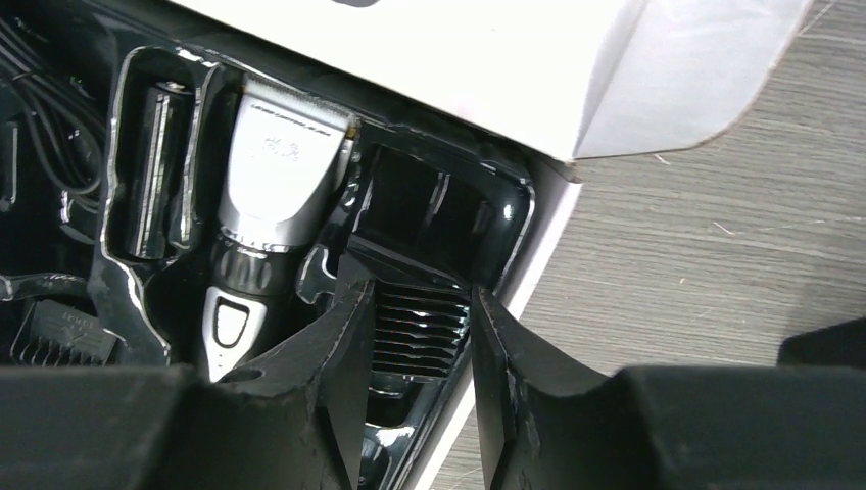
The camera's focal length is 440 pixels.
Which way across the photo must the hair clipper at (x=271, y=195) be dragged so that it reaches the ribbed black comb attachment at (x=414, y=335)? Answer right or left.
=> right
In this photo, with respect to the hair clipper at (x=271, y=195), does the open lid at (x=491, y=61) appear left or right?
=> right
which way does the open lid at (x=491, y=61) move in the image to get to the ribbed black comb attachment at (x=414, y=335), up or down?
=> down
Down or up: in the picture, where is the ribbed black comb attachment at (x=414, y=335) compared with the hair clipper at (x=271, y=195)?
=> down
